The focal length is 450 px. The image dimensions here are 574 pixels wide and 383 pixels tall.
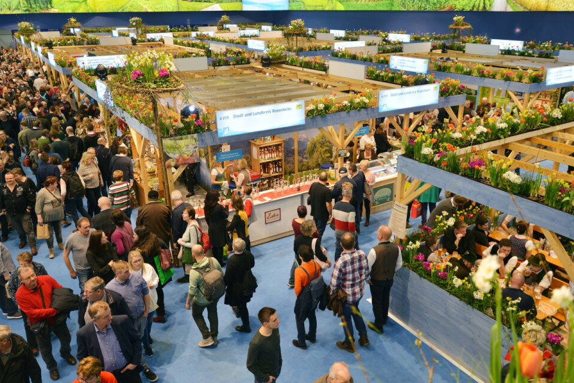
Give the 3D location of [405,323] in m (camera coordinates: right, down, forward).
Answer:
(1.43, 1.60, 5.37)

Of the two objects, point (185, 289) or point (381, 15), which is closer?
point (185, 289)

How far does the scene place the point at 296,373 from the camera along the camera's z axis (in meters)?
4.71

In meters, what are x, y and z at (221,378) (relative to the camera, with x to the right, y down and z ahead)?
(-0.69, 1.95, 4.67)

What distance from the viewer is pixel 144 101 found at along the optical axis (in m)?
6.43

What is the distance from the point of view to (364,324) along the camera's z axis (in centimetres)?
513

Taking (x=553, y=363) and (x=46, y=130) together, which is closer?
(x=553, y=363)

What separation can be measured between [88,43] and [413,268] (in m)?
19.6

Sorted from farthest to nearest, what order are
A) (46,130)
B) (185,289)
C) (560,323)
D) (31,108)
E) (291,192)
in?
1. (31,108)
2. (46,130)
3. (291,192)
4. (185,289)
5. (560,323)

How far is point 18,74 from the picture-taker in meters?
18.9

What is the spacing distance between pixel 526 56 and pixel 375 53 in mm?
5092

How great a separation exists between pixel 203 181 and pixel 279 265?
3.15 metres

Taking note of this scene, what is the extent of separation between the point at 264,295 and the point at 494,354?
5.11 metres

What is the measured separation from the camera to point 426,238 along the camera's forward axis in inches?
211

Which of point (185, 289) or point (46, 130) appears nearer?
point (185, 289)

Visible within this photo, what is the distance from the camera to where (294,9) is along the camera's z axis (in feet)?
119

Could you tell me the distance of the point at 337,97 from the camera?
28.4ft

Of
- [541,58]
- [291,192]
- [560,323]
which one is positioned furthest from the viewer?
[541,58]

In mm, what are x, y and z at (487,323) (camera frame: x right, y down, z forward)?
(1952, 1284, 4294)

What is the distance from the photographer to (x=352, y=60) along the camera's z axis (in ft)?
48.5

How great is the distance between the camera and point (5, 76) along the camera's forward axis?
18.7m

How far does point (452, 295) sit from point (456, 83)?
6272 mm

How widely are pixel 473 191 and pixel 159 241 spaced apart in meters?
3.64
